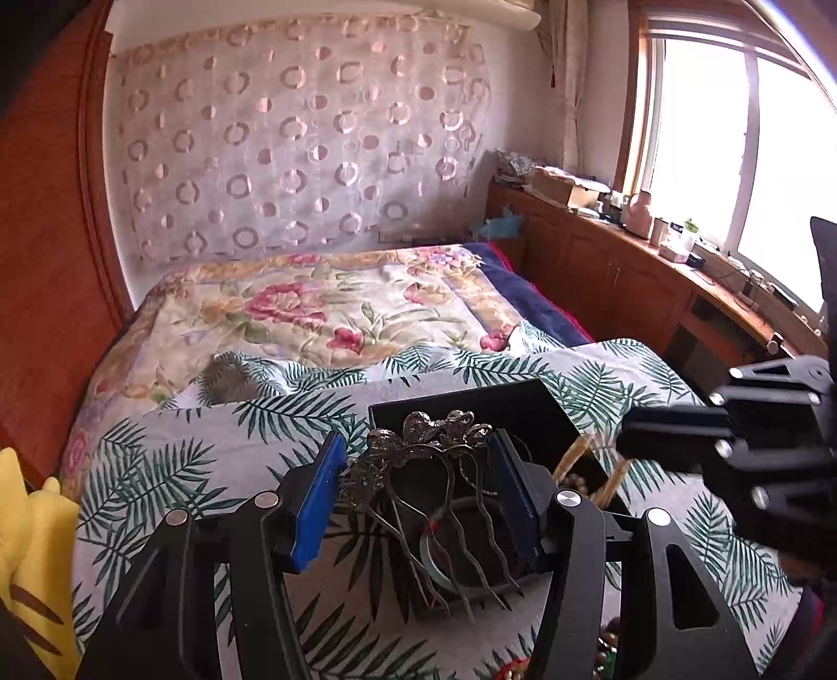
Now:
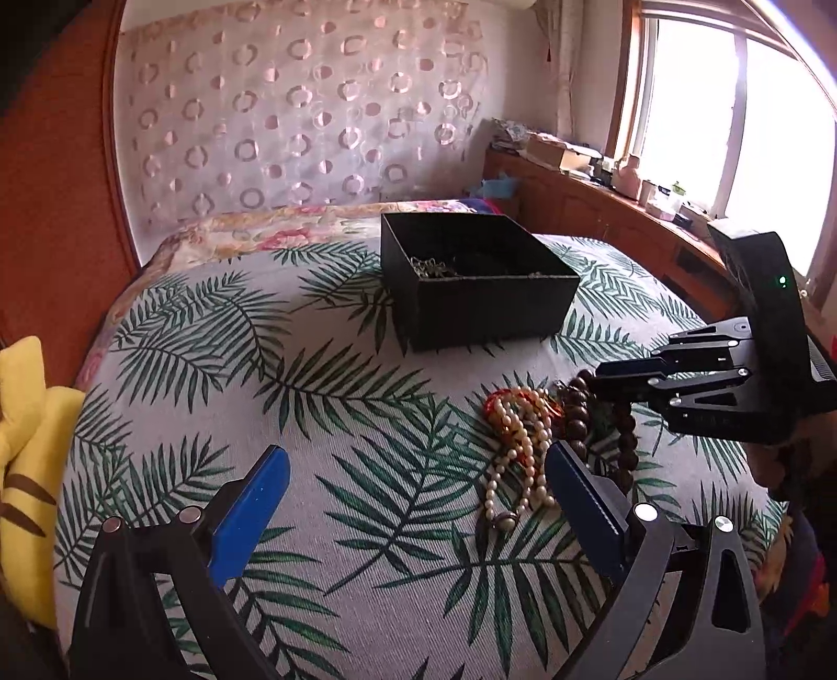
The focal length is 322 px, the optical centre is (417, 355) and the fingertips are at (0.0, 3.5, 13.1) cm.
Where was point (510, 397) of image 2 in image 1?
[523, 669]
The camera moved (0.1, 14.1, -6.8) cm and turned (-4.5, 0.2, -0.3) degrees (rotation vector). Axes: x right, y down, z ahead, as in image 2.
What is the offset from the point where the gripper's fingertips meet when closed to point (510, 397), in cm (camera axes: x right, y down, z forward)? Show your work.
Same point in image 1: (523, 669)
Lens distortion: too large to triangulate
Depth by eye ≈ 18.7 cm
Right of the camera ≈ 5.6 cm
Down from the camera ≈ 2.5 cm
From the fingertips = (right, down, depth) - fingertips = (5.6, 2.5, 18.7) - (0.0, 3.5, 13.1) = (5.6, -1.0, 5.6) cm
If I closed now, would that point be between the fingertips? no
